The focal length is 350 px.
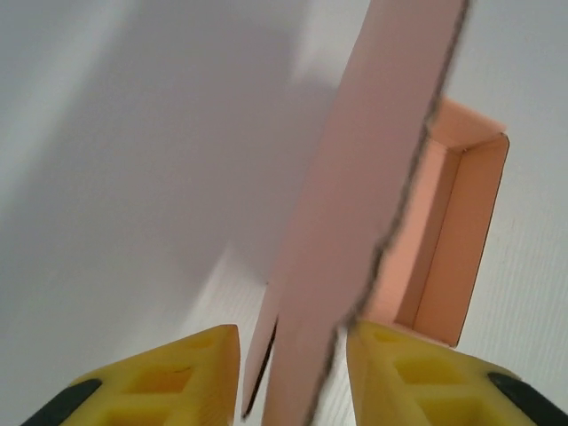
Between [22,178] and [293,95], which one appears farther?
[293,95]

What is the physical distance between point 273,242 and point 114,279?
0.098m

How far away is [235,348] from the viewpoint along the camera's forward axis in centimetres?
9.3

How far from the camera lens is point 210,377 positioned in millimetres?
69

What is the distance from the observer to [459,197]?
24.7 cm

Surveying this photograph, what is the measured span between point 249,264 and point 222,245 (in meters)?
0.021

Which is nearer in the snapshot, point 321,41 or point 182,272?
point 182,272

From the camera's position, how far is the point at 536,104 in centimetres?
27.9

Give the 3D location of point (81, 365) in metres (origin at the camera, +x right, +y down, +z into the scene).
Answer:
(-0.113, 0.086, 0.194)

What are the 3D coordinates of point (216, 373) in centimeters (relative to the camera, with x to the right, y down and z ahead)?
(-1.4, 3.4, 7.3)

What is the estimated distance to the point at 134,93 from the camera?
22.4cm

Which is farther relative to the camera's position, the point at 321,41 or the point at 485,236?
the point at 321,41

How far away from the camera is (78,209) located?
0.207 meters

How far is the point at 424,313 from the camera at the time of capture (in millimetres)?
231

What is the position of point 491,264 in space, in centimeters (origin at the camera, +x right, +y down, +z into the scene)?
(15.2, 3.7, 24.9)

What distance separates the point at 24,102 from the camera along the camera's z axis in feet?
0.693

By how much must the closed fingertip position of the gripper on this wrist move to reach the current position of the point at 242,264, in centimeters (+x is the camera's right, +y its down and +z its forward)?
(-2.6, -0.2, 12.6)

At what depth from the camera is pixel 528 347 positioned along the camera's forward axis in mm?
244

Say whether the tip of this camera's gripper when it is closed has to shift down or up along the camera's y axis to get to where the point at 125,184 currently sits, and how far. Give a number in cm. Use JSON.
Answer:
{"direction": "up", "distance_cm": 5.2}

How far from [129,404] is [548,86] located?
36.1cm

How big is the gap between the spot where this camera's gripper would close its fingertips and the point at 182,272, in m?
0.134

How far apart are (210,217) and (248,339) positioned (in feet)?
0.258

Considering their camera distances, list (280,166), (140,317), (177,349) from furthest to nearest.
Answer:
(280,166)
(140,317)
(177,349)

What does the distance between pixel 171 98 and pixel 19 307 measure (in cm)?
15.3

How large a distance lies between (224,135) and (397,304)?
0.161 meters

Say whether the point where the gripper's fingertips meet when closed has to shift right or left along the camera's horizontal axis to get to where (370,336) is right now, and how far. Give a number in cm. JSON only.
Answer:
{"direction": "right", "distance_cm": 1.8}

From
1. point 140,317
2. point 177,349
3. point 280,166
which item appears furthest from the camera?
point 280,166
